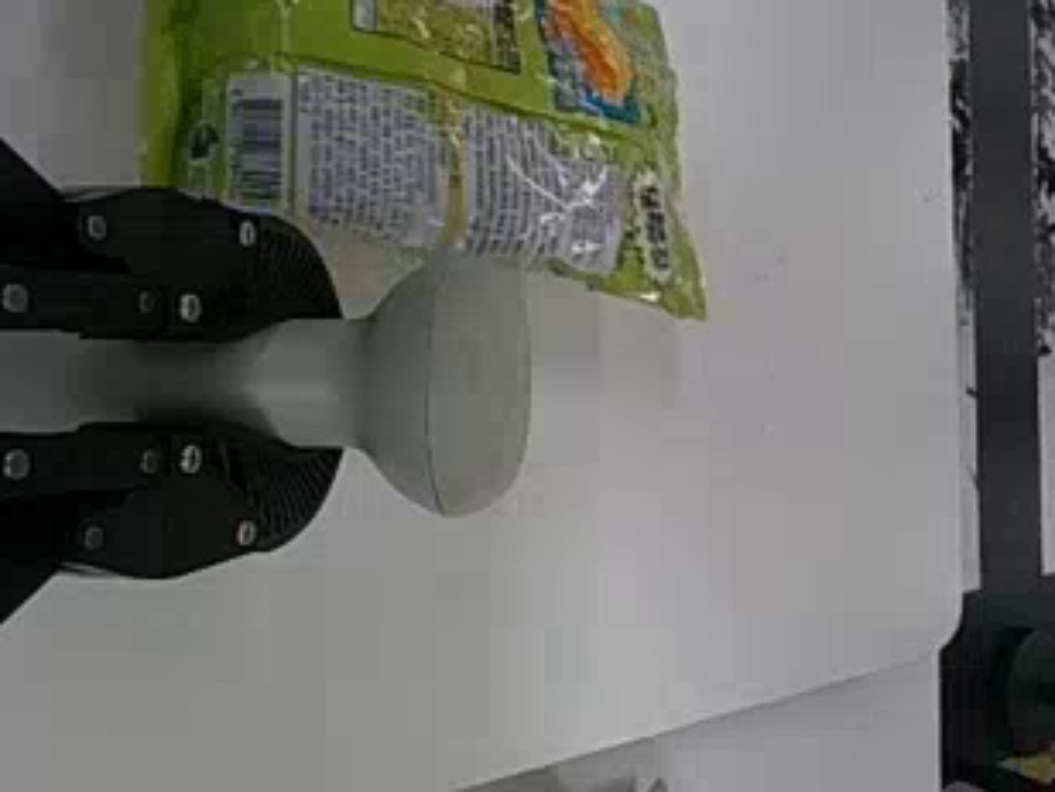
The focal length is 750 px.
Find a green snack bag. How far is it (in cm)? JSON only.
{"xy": [423, 111], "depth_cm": 26.2}
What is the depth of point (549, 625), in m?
0.353
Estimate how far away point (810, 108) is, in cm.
47.0
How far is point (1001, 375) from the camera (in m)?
2.002
